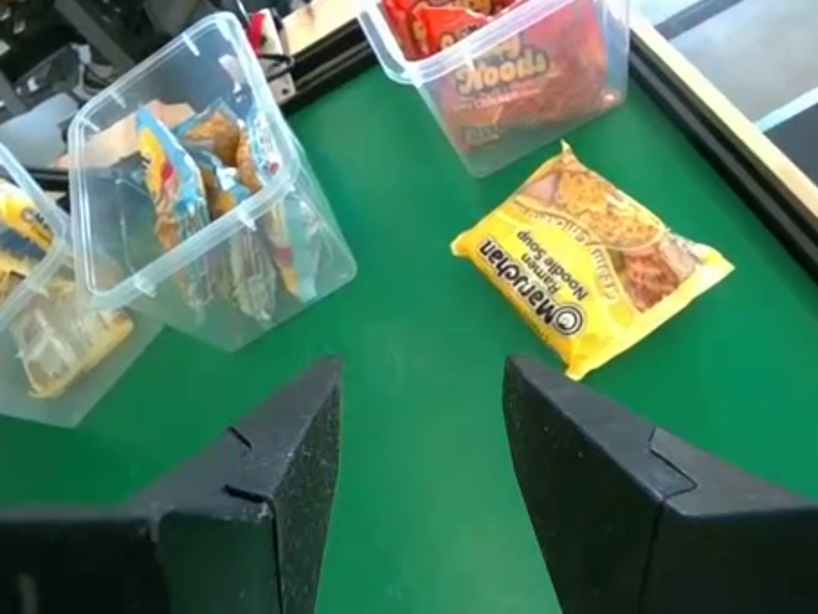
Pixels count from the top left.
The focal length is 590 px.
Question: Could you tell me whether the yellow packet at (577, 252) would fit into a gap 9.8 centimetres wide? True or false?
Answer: false

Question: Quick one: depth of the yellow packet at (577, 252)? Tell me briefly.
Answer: 39.9 centimetres from the camera.

